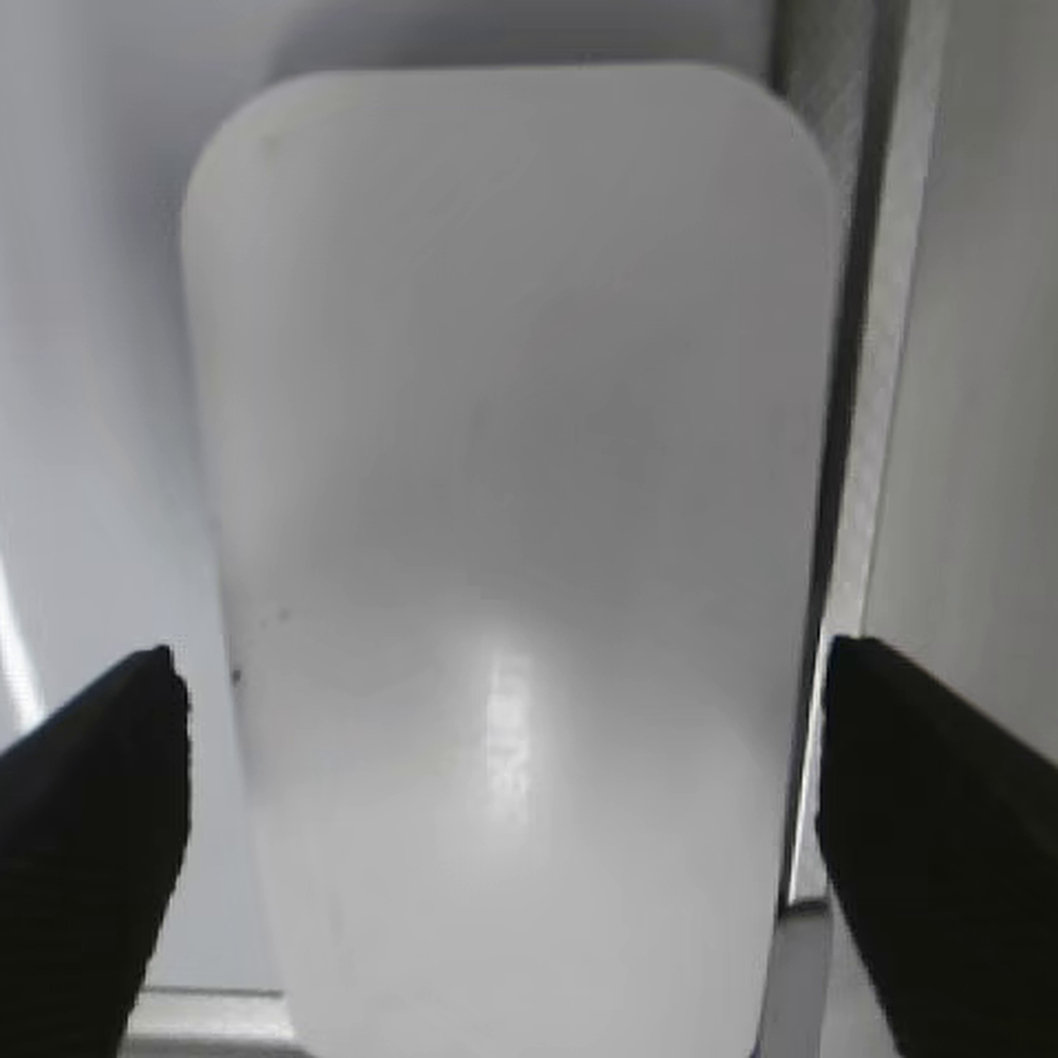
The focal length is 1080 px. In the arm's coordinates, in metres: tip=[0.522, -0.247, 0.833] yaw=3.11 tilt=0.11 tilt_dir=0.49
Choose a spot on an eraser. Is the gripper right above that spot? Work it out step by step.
Eraser: pixel (505, 574)
Spot straight below the gripper: (499, 715)
Offset right in the picture ≈ 0.000 m
Offset up in the picture ≈ 0.020 m
Picture right, in the arm's axes = (cos(yaw), sin(yaw)) = (cos(3.11), sin(3.11)) = (-1.000, 0.032)
Picture up, in the arm's axes = (-sin(yaw), cos(yaw)) = (-0.032, -1.000)
Move = offset right × picture right + offset up × picture up = 0.000 × (-1.000, 0.032) + 0.020 × (-0.032, -1.000) = (-0.001, -0.020) m
Target = tip + move = (0.522, -0.247) + (-0.001, -0.020) = (0.521, -0.267) m
Distance to move = √((-0.001)² + (-0.020)²) = 0.02002 m
Lined up (within 0.02 m)? 0.02002 ≥ 0.02, so no
